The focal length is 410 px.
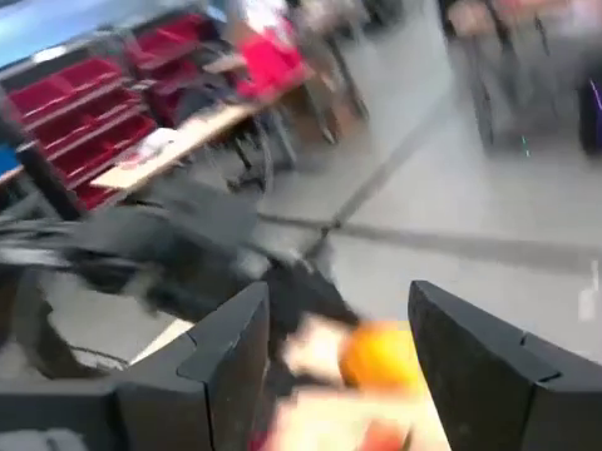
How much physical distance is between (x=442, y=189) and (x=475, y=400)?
2553mm

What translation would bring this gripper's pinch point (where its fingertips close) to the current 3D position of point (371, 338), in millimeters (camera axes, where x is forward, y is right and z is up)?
(255, 54, -83)

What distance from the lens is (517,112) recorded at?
254.0cm

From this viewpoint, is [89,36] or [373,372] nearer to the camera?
[373,372]

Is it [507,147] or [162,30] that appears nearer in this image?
[507,147]

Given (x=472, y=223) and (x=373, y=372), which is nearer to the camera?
(x=373, y=372)

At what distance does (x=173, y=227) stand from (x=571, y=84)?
269.4 cm

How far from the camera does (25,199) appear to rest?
362.3 cm

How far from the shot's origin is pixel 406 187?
2.662 metres

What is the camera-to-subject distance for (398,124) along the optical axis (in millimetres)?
3563

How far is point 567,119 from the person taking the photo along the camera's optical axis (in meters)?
2.427

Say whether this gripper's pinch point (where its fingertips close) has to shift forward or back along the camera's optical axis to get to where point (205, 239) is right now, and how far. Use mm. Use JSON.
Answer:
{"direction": "forward", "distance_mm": 179}

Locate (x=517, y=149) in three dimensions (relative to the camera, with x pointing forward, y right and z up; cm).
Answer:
(249.1, 133.7, 46.9)

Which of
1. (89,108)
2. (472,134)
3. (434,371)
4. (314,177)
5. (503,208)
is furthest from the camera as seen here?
(89,108)

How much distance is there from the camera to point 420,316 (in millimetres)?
97

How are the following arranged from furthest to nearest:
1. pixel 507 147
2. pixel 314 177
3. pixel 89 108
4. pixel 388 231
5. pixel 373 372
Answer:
pixel 89 108 > pixel 314 177 > pixel 507 147 > pixel 388 231 > pixel 373 372

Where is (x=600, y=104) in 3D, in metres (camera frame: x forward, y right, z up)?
(1.861, 1.385, 0.560)

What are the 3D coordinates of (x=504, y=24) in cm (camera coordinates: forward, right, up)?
(222.0, 112.5, 111.0)

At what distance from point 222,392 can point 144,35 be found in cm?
487.3

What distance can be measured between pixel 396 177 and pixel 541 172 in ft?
2.900

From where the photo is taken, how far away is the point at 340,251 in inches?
92.96

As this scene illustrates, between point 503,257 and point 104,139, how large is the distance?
380.2 cm

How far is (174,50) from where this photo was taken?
13.971ft

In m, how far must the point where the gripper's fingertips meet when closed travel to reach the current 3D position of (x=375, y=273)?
2.029

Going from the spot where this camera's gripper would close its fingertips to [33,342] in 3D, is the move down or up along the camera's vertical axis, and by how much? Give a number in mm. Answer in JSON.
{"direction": "down", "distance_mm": 136}

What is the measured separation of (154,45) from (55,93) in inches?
43.25

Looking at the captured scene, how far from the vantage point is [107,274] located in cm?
31.7
